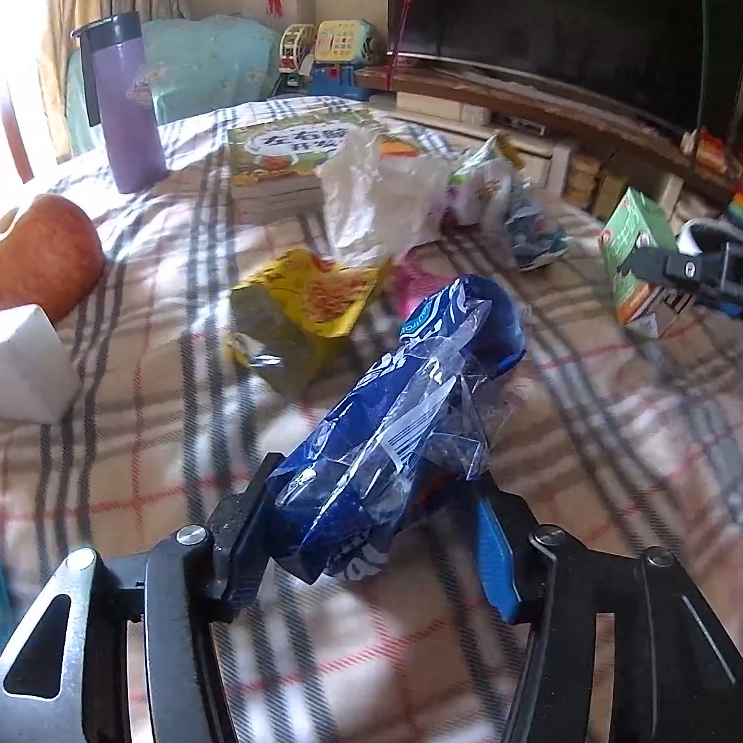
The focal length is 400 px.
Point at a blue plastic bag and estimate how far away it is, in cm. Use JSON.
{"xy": [414, 425], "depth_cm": 9.7}
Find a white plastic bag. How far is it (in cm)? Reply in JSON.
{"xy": [382, 205], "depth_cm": 18.2}
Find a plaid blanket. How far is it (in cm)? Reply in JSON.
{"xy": [632, 446], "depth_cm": 14.7}
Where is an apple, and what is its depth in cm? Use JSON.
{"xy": [47, 260], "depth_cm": 17.6}
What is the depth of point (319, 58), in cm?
122.5
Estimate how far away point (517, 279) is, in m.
0.222
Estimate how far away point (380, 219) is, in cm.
18.5
